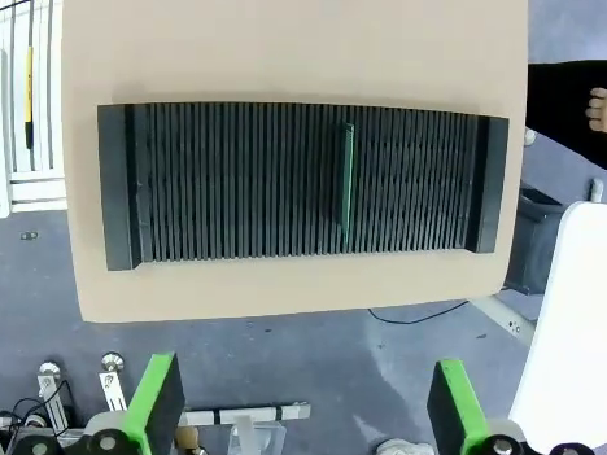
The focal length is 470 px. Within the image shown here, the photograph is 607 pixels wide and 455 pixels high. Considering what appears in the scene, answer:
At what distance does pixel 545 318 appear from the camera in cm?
72.2

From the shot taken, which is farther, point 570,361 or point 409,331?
point 409,331

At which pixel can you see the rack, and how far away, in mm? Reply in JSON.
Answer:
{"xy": [298, 186], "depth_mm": 528}

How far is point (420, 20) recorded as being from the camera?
1.733 ft

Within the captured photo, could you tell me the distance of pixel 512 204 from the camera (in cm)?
62.7

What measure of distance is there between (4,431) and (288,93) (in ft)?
5.799

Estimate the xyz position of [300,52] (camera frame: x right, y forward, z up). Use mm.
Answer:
(-3, 509, 201)

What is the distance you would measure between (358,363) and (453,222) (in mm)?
1282

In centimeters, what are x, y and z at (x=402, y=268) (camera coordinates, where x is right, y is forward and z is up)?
(13.3, 61.1, -5.5)

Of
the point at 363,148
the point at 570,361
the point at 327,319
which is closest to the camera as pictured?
the point at 363,148

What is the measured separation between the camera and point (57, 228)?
1358mm

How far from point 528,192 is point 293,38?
128.1cm

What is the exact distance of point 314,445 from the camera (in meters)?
1.816

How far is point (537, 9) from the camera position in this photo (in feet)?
4.879

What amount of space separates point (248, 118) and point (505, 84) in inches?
13.99

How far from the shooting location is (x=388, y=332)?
174.1 centimetres

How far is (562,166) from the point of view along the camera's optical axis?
67.21 inches

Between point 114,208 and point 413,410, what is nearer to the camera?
point 114,208
